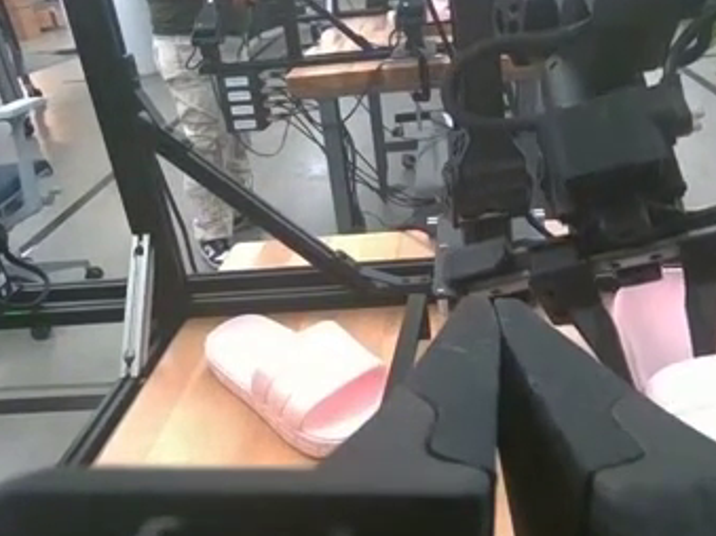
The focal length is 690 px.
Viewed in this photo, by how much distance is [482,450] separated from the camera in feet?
0.211

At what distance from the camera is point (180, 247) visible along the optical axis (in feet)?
2.576

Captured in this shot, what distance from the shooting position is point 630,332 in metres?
0.304

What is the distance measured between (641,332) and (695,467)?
0.263 meters

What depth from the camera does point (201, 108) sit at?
2.268 metres

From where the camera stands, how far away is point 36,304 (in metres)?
0.856

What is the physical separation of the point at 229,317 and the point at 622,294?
0.561 m

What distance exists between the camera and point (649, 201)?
30.8 cm

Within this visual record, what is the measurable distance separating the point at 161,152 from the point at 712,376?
583 mm

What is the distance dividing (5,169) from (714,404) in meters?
2.604

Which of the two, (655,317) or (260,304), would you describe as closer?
(655,317)

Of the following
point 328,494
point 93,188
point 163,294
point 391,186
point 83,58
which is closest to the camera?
point 328,494

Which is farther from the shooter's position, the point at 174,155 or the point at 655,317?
the point at 174,155

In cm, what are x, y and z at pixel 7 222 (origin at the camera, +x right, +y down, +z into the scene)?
(-116.7, -15.6, 240.6)

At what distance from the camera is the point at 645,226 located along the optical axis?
0.994ft

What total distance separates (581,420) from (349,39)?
7.402ft

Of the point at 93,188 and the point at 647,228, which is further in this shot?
the point at 93,188

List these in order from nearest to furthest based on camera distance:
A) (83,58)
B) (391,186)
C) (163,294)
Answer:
(83,58), (163,294), (391,186)

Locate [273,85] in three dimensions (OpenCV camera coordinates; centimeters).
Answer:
(-25.9, -57.2, 214.9)

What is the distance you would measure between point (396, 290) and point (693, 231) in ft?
1.540

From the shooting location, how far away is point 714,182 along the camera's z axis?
9.624 feet

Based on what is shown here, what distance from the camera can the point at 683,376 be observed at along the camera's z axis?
27.9cm

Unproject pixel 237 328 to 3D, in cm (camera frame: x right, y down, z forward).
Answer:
(-11.9, 6.0, 71.1)
